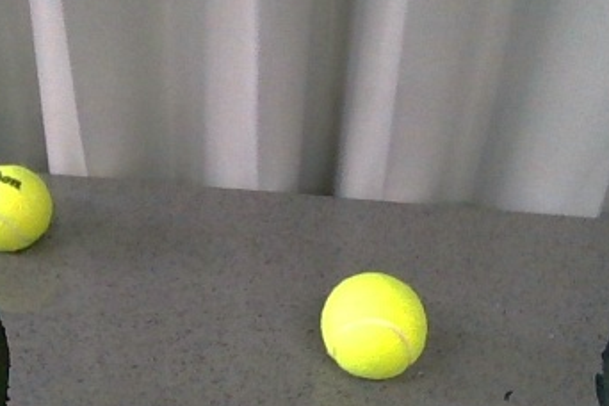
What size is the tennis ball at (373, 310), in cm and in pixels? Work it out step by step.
True size ≈ 6.7 cm
Endpoints: (373, 273), (373, 378)
Size in pixels = 378 - 273 = 105 px
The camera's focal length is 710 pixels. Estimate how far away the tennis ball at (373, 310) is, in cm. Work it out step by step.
Distance = focal length * true size / size in pixels = 710 * 6.7 / 105 = 45.3 cm
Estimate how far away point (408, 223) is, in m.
0.634
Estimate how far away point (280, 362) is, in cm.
48.1
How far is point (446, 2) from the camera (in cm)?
56.5
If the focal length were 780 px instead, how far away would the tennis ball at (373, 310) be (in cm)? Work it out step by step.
Distance = focal length * true size / size in pixels = 780 * 6.7 / 105 = 49.8 cm
